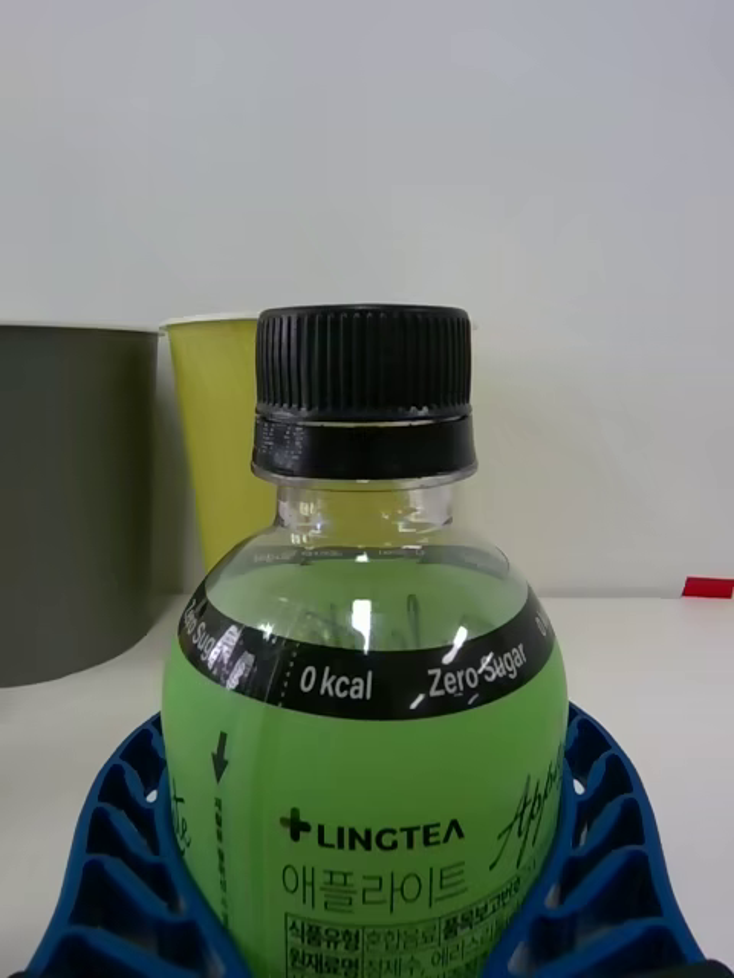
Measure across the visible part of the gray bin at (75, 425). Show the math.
Real span ~ 22.4 cm
Edges: (78, 327), (78, 668)
Span in the image = 668 - 327 = 341 px
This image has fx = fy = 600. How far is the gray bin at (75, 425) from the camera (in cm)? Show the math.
Distance from the camera = focal length * real span / span in the image = 600 * 22.4 / 341 = 39.4 cm
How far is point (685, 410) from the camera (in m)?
0.496
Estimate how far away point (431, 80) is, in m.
0.438
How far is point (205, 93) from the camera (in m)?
0.438
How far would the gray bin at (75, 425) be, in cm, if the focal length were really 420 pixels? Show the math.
Distance from the camera = focal length * real span / span in the image = 420 * 22.4 / 341 = 27.6 cm
